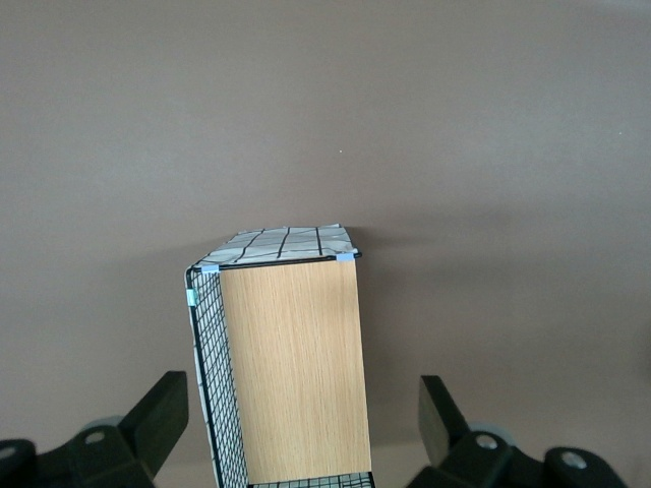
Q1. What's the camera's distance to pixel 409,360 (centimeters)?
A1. 61.5 cm

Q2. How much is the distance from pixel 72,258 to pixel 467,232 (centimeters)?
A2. 58.2 cm

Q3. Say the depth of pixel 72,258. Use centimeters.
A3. 57.3 cm

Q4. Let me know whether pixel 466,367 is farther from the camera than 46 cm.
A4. Yep

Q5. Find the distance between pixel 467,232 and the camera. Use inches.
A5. 23.1 in

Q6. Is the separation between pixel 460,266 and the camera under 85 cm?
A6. Yep

